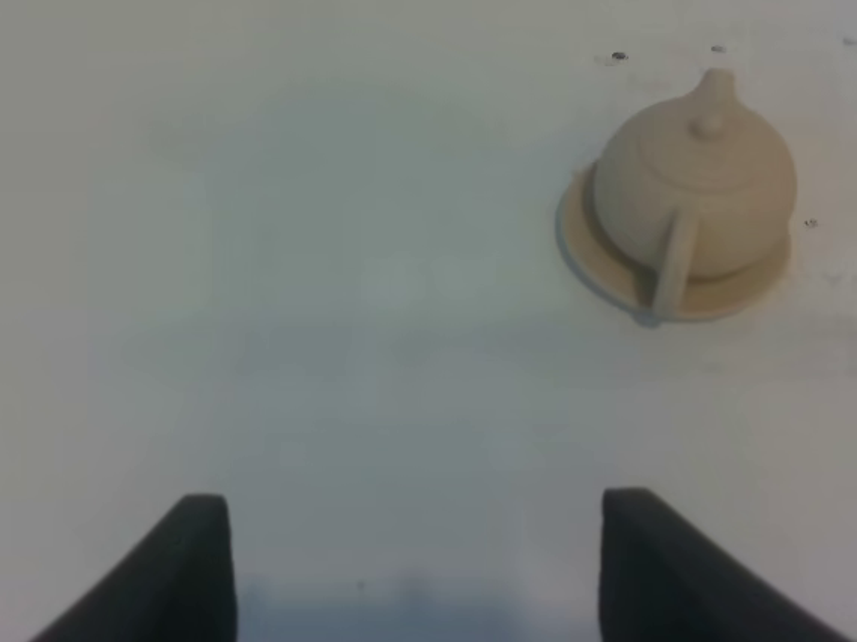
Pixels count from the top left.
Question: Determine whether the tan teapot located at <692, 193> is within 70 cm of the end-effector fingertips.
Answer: Yes

